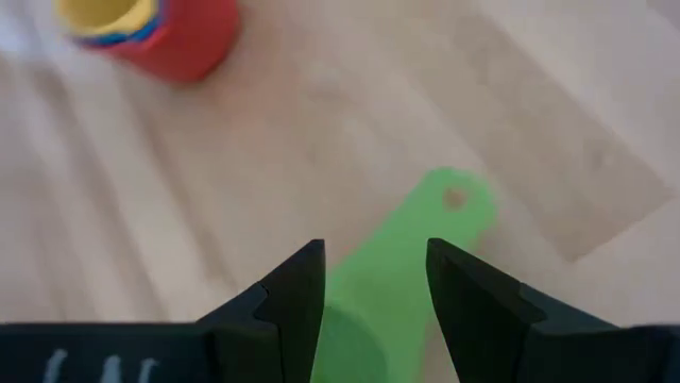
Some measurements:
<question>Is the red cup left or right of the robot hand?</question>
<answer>left</answer>
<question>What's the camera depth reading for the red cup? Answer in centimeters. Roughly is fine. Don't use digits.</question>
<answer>eighteen centimetres</answer>
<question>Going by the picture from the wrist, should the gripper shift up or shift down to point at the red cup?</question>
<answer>up</answer>
